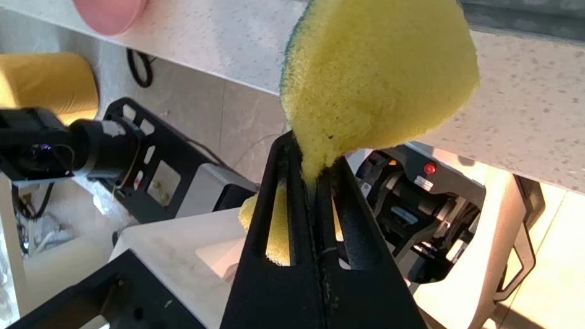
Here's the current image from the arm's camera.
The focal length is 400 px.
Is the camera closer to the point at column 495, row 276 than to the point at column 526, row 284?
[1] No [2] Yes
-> 2
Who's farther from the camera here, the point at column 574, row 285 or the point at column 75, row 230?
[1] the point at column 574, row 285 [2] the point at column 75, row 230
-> 2
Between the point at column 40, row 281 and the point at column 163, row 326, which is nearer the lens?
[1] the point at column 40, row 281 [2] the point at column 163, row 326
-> 2
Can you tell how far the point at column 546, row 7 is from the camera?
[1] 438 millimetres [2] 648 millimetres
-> 1
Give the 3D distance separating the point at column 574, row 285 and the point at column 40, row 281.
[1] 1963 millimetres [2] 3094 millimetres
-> 1
